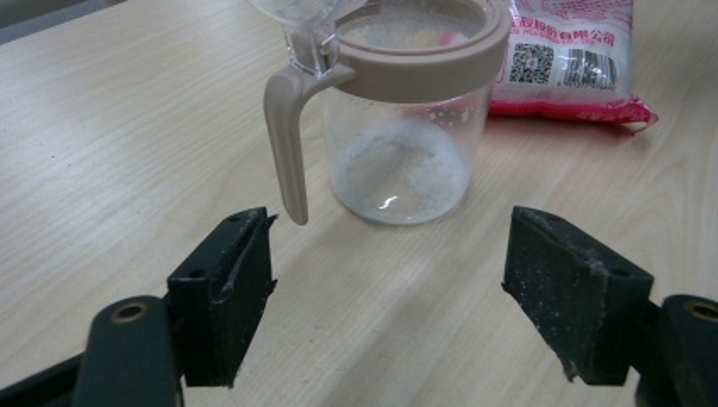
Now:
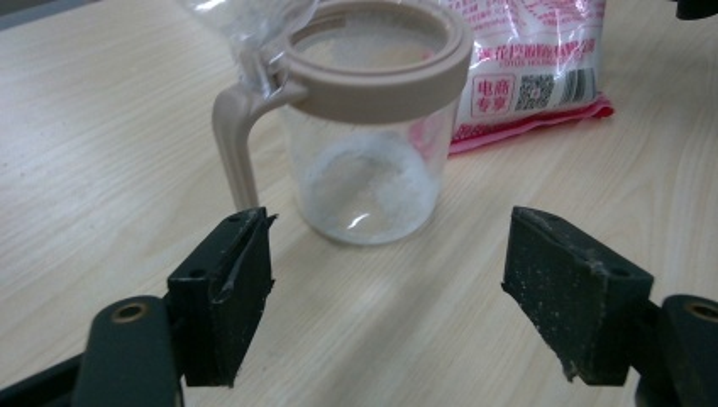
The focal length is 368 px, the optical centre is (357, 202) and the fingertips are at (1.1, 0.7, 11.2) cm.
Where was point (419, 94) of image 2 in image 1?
[458, 73]
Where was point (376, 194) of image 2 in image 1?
[408, 177]
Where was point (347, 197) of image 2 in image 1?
[380, 180]
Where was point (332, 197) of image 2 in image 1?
[365, 180]
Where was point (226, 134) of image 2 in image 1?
[277, 116]
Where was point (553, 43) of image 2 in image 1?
[586, 31]
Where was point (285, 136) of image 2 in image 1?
[323, 120]
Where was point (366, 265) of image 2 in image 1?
[403, 243]
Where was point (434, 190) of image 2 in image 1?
[466, 173]
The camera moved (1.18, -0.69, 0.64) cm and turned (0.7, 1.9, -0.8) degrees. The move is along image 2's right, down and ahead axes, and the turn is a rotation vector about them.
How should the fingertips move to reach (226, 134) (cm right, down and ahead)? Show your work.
In image 1: (277, 116)
Lens distortion: small
Without the rotation = (277, 116) rotated by (-0.7, -1.9, 0.8) degrees = (266, 119)
Shift in x = 266 - 226 = 40 px
Pixels from centre = 266 - 357 = -91 px
Depth = (focal length * move right - pixels from centre * move ahead) / shift = (368 * 1.18 - (-91) * 0.64) / 40 = (434.24 - (-58.24)) / 40 = 492.48 / 40 = 12.3 cm
Right of the camera = (x - centre x) * depth / focal length = (226 - 357) * 12.3 / 368 = -4.4 cm
Down from the camera = (y - centre y) * depth / focal length = (134 - 202) * 12.3 / 368 = -2.3 cm
Offset = (right, down, depth) - fingertips = (-4.4, -2.3, 12.3) - (1.1, 0.7, 11.2) = (-5.5, -3.0, 1.1) cm
Between the fingers? no
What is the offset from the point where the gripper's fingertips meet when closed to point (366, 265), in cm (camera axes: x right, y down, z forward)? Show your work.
In image 1: (403, 243)
Lens distortion: small
Without the rotation = (403, 243) rotated by (-0.7, -1.9, 0.8) degrees = (390, 248)
Shift in x = 390 - 366 = 24 px
Pixels from centre = 390 - 357 = 33 px
Depth = (focal length * move right - pixels from centre * move ahead) / shift = (368 * 1.18 - 33 * 0.64) / 24 = (434.24 - 21.12) / 24 = 413.12 / 24 = 17.2 cm
Right of the camera = (x - centre x) * depth / focal length = (366 - 357) * 17.2 / 368 = 0.4 cm
Down from the camera = (y - centre y) * depth / focal length = (265 - 202) * 17.2 / 368 = 2.9 cm
Offset = (right, down, depth) - fingertips = (0.4, 2.9, 17.2) - (1.1, 0.7, 11.2) = (-0.7, 2.2, 6.0) cm
Between the fingers? no
